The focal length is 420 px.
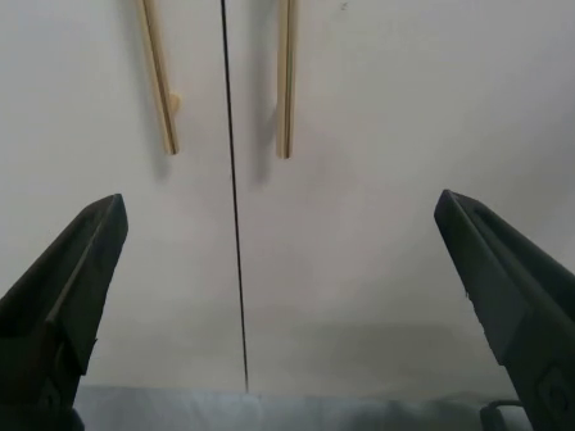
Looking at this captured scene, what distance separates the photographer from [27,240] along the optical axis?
14.09 inches

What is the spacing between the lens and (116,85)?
25.8 centimetres

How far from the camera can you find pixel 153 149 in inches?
11.62

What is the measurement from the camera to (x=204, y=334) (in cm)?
48.1

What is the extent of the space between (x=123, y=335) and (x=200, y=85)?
0.34m

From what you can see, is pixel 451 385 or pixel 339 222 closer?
pixel 339 222

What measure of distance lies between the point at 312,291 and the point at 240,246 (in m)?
0.10

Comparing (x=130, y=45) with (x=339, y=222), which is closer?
(x=130, y=45)

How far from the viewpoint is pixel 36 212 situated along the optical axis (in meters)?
0.33

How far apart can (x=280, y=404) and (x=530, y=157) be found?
603mm

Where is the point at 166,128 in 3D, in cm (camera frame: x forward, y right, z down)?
(26.1, -7.7, -5.6)

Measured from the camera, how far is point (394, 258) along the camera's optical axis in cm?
39.2

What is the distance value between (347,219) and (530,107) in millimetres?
149

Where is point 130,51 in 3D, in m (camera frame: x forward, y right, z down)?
(0.244, -0.095, -0.099)

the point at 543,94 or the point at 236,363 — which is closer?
the point at 543,94

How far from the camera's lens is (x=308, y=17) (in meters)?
0.24

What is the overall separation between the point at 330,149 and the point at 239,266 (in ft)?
0.51

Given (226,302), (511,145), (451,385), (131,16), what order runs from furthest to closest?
(451,385), (226,302), (511,145), (131,16)

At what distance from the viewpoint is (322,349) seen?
1.690 ft

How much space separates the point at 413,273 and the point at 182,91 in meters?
0.27

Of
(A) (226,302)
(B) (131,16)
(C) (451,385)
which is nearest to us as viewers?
(B) (131,16)

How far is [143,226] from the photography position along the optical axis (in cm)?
35.1

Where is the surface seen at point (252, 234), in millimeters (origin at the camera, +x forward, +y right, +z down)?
(361, -31, 16)
